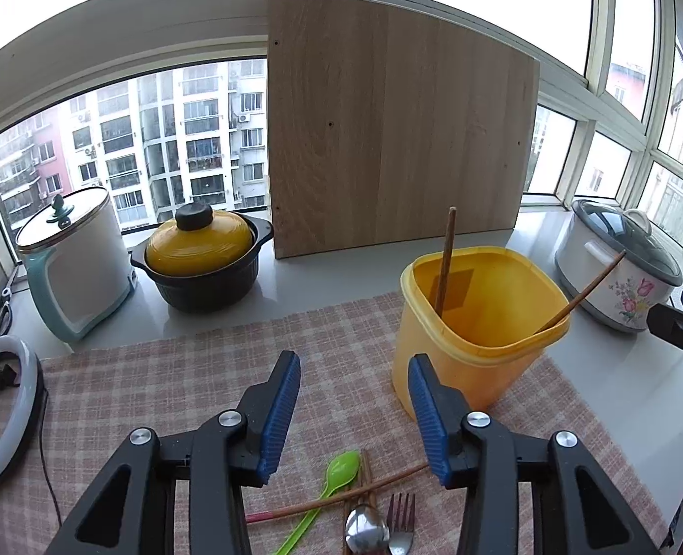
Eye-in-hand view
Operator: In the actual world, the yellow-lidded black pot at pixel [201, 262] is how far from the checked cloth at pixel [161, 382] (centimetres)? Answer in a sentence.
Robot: In the real scene, the yellow-lidded black pot at pixel [201, 262] and the checked cloth at pixel [161, 382] are separated by 14.6 centimetres, point to point.
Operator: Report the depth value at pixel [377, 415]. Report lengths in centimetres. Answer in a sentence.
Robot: The distance from the camera to pixel [377, 415] comes out to 28.3 centimetres.
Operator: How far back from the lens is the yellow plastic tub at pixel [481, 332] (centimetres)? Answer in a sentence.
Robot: Looking through the camera, the yellow plastic tub at pixel [481, 332] is about 32.4 centimetres away.
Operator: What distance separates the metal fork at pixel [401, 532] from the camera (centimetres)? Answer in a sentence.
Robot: The depth at the metal fork at pixel [401, 532] is 18.8 centimetres.
